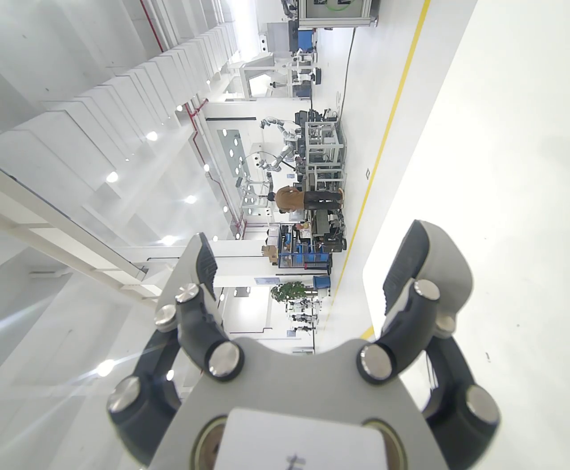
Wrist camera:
### I want to know how far the point at (80, 387) is from the camera.
354 centimetres.

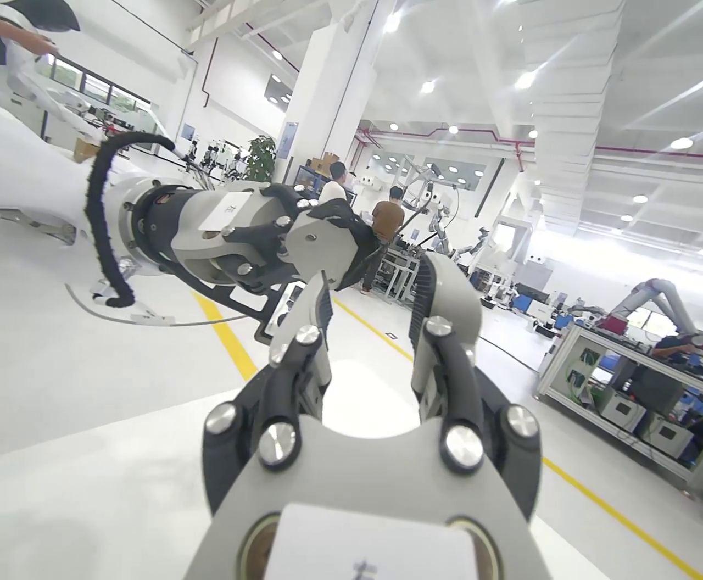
### I want to know how far the point at (293, 44) is from the camera.
532 centimetres.

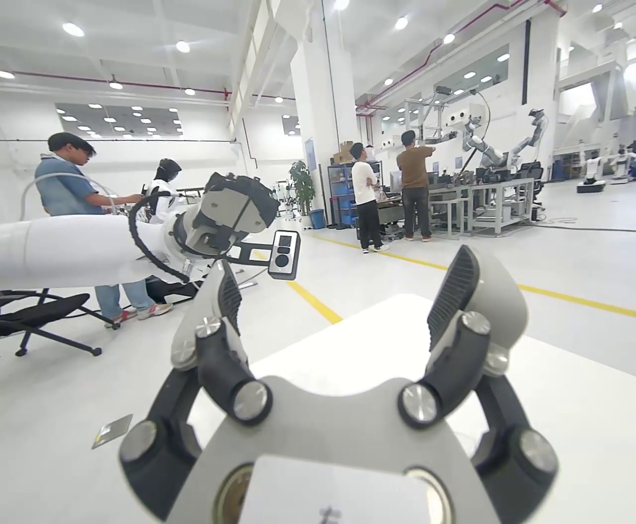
### I want to know how far the point at (571, 73) is from the camera.
459 centimetres.

